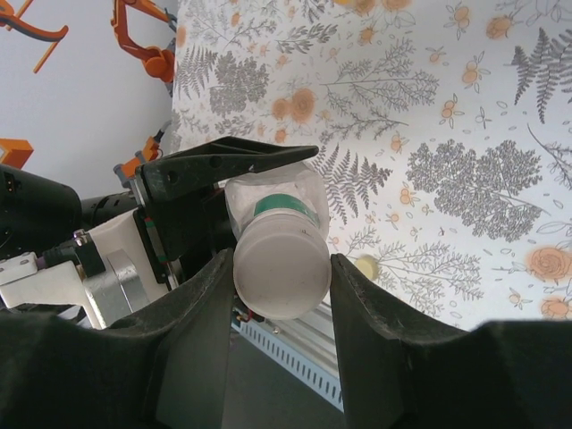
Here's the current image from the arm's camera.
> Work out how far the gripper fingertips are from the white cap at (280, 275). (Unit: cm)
1.3
